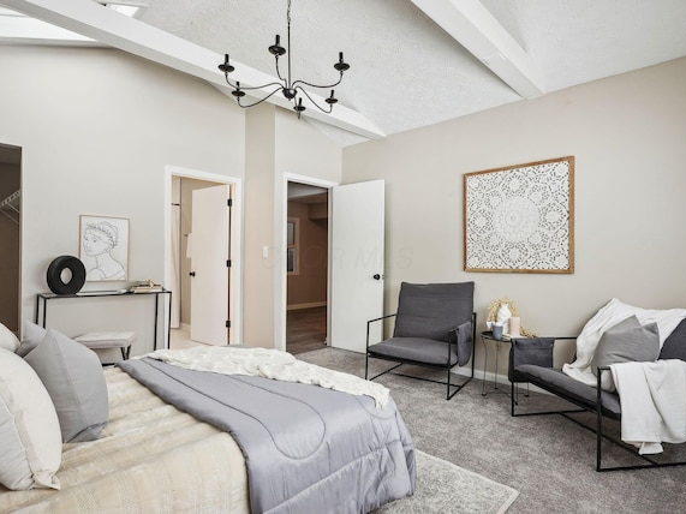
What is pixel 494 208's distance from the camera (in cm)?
382

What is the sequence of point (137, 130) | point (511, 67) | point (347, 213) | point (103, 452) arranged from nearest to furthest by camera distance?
point (103, 452) → point (511, 67) → point (137, 130) → point (347, 213)

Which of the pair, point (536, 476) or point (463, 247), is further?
point (463, 247)

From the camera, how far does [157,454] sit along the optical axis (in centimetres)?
126

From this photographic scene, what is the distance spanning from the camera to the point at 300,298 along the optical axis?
894cm

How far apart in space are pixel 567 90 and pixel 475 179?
3.40ft

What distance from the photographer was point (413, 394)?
3409 mm

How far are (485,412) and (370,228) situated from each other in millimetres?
2405

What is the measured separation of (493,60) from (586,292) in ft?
6.53

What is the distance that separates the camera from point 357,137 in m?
4.96

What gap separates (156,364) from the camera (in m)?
2.22

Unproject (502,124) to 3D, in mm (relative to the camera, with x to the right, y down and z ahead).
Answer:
(1512, -1258, 3796)

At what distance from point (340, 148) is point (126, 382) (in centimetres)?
402

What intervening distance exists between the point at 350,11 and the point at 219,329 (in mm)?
3693

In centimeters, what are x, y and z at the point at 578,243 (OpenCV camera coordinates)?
(196, -11, 334)

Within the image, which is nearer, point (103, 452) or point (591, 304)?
point (103, 452)

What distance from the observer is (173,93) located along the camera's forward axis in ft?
13.9

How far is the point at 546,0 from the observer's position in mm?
2674

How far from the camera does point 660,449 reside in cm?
217

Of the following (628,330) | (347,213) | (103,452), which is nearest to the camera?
(103,452)

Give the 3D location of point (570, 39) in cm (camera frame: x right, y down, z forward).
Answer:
(166, -159, 294)

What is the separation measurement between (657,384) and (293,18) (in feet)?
11.8

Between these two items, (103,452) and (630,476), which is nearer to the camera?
(103,452)
